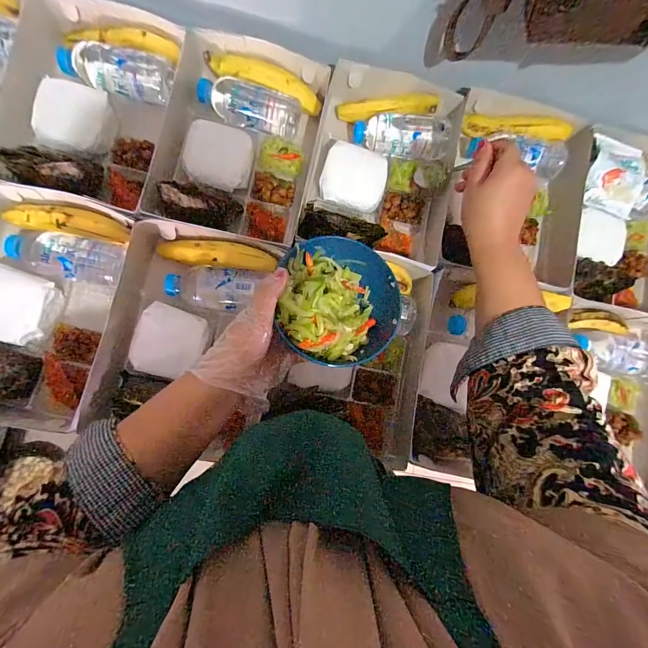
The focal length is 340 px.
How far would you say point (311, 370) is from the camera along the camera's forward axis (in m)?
0.462

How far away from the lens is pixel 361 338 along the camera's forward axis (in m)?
0.361

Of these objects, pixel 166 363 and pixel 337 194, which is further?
pixel 337 194

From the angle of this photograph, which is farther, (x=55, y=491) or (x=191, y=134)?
(x=191, y=134)

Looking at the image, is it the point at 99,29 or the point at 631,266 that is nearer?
the point at 99,29

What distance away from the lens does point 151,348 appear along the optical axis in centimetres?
44.2

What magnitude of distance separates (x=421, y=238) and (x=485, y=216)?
0.149 m

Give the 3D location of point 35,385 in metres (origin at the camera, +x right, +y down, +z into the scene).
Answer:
(-0.380, 0.081, 0.442)

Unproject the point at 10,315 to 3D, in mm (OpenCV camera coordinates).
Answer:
(-390, -10, 418)

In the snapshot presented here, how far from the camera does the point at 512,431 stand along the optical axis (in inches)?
12.62

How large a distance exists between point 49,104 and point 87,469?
50.1 centimetres

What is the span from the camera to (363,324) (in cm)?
36.4

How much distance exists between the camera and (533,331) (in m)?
0.335

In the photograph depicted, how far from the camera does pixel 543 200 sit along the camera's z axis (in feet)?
1.804

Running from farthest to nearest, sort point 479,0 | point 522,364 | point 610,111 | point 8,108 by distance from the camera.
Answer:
point 610,111
point 8,108
point 479,0
point 522,364

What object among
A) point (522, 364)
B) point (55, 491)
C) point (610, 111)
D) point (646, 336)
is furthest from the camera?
point (610, 111)

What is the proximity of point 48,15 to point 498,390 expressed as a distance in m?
0.742

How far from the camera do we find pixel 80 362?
440 mm

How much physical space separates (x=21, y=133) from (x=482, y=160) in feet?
1.995

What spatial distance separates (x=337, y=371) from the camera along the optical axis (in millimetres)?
470

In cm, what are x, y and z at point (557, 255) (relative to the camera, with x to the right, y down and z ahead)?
(36.3, -10.7, 52.3)

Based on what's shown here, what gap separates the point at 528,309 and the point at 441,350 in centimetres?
17.3

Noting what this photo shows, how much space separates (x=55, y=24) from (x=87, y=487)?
609 mm
